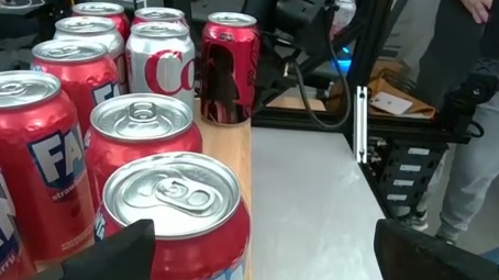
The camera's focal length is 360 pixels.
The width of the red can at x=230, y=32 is 2.4in.
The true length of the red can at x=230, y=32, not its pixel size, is 4.9in.
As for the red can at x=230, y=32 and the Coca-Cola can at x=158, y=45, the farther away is the red can.
